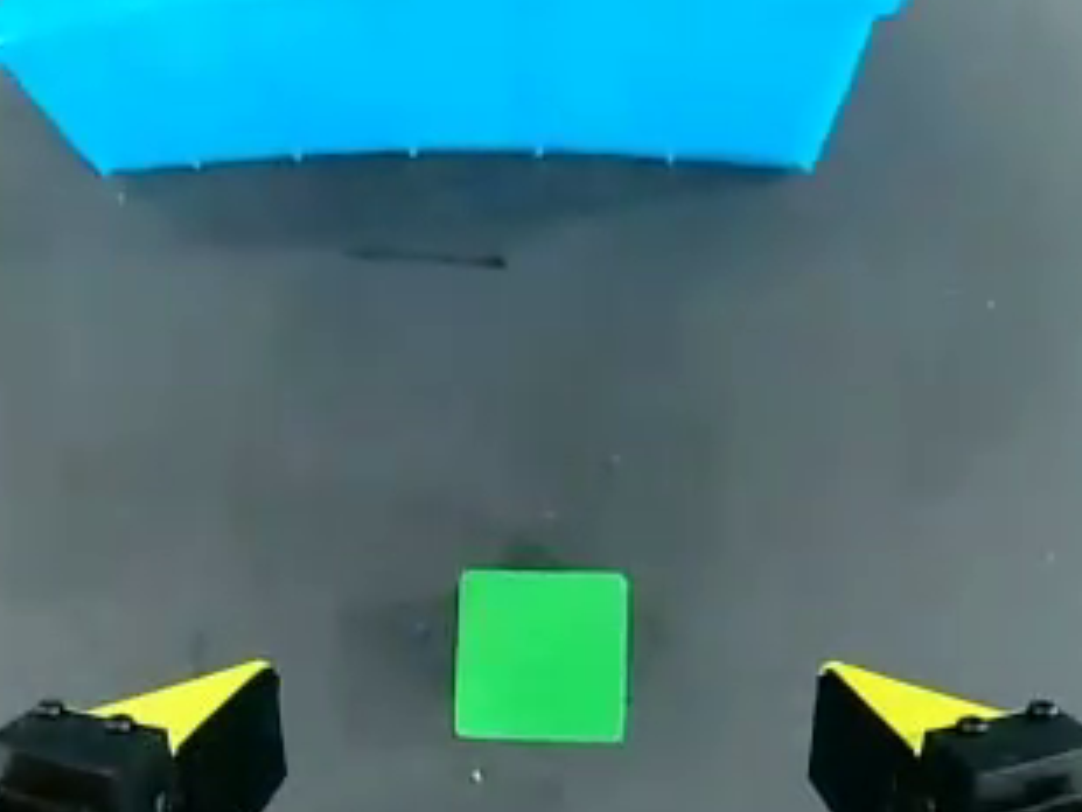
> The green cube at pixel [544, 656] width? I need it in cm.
2.9
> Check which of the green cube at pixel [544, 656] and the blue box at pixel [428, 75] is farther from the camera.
blue box
